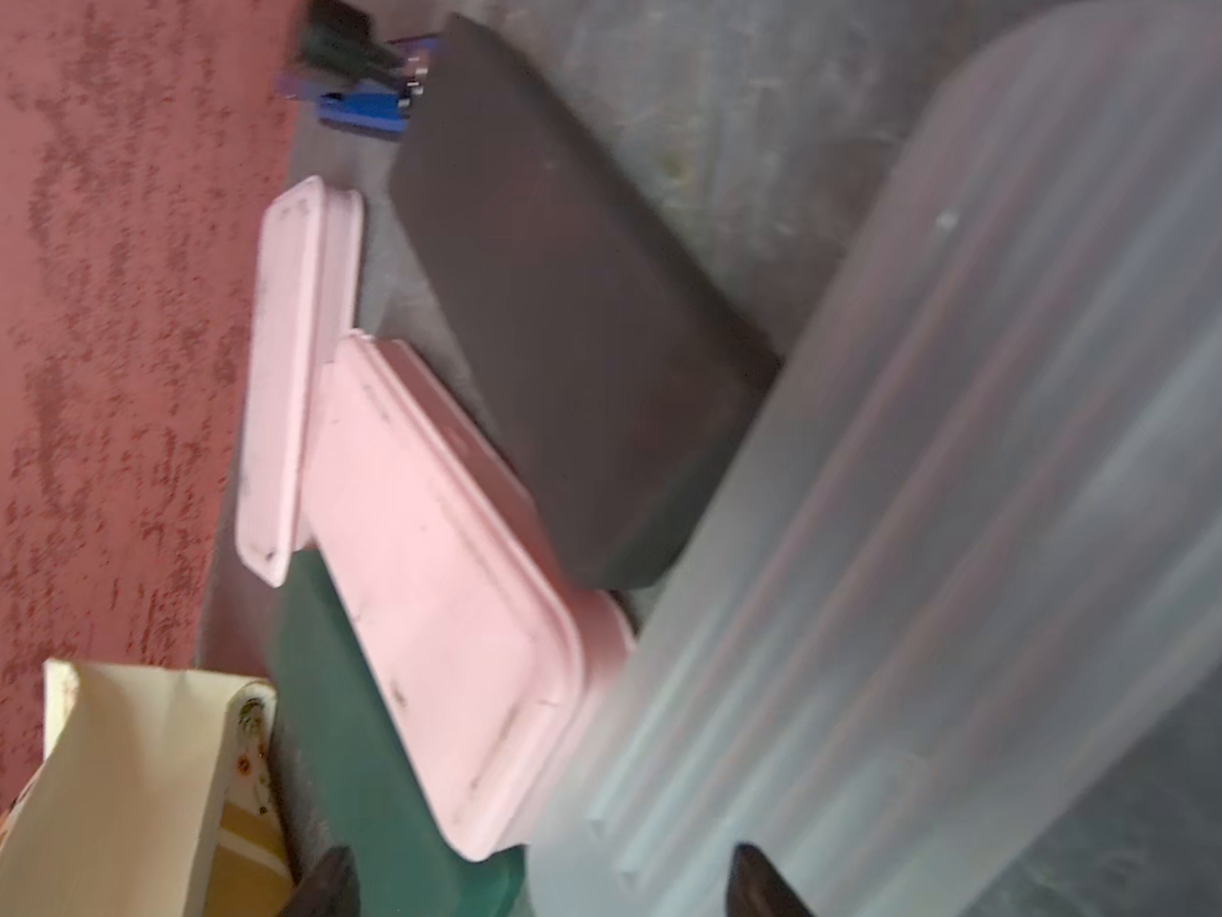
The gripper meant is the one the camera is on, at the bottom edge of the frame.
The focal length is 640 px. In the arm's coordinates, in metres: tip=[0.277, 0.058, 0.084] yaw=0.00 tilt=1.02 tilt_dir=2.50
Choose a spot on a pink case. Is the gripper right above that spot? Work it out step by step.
Pink case: pixel (495, 647)
Where the gripper would land: (785, 797)
Error right in the picture ≈ -0.078 m
Error up in the picture ≈ 0.024 m
Picture right, in the arm's axes = (cos(yaw), sin(yaw)) = (cos(0.00), sin(0.00)) = (1.000, 0.000)
Picture up, in the arm's axes = (-sin(yaw), cos(yaw)) = (0.000, 1.000)
Move = error right × picture right + error up × picture up = -0.078 × (1.000, 0.000) + 0.024 × (0.000, 1.000) = (-0.078, 0.024) m
New position = tip + move = (0.277, 0.058) + (-0.078, 0.024) = (0.199, 0.082) m
Distance to move = √((-0.078)² + 0.024²) = 0.082 m
Lined up (within 0.02 m)? 0.082 ≥ 0.02, so no
